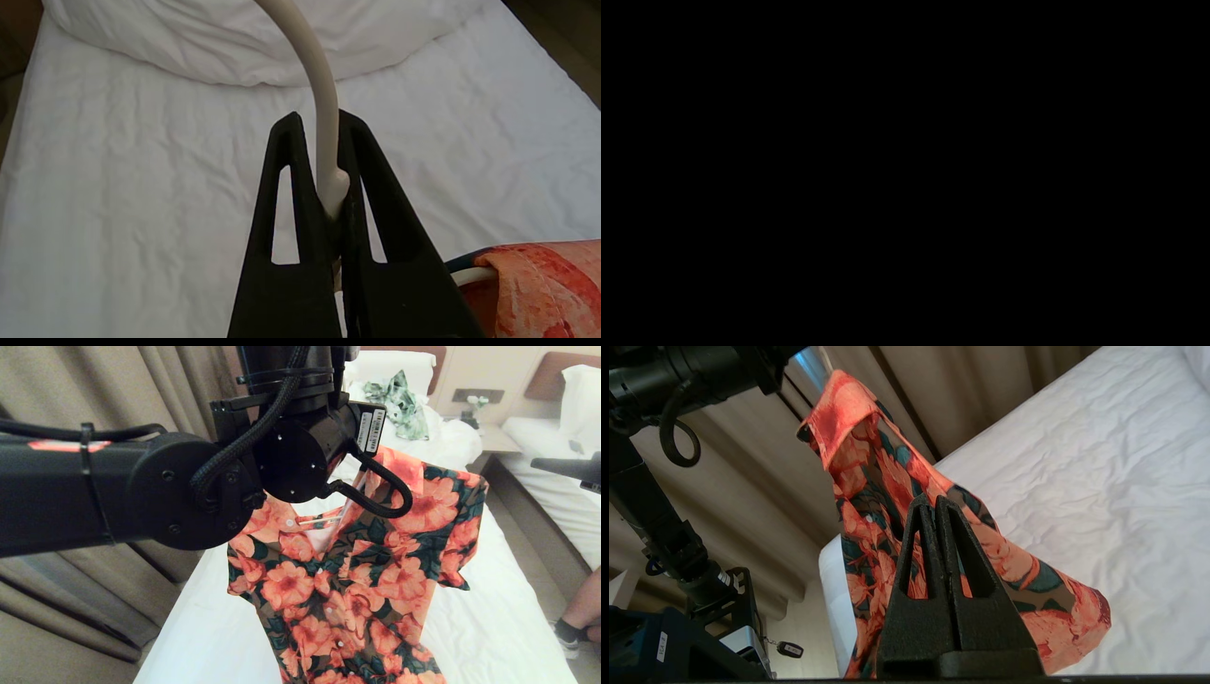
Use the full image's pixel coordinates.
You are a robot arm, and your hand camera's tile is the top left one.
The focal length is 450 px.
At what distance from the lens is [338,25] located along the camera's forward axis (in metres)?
0.902

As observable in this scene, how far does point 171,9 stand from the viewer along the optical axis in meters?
0.930

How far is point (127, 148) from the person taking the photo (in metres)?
0.889

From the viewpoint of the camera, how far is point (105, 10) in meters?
0.981

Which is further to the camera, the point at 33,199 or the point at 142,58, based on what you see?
the point at 142,58

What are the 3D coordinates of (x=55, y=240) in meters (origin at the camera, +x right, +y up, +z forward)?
(-0.428, -0.124, 0.765)

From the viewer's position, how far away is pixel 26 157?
2.893 feet

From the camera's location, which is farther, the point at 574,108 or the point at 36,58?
the point at 36,58

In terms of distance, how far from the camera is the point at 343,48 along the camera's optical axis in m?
0.929

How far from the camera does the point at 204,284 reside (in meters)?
0.714

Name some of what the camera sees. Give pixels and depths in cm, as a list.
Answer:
- bunched duvet (222, 30): 90.7 cm

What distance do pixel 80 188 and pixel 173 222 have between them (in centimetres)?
20.8

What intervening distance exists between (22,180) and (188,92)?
14.80 inches

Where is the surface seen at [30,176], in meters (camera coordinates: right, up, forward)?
(-0.528, -0.015, 0.848)

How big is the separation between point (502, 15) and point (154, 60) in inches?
33.18

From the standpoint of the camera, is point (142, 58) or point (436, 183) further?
point (142, 58)

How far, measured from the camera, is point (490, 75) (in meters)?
0.959

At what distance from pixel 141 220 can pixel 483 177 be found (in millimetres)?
605
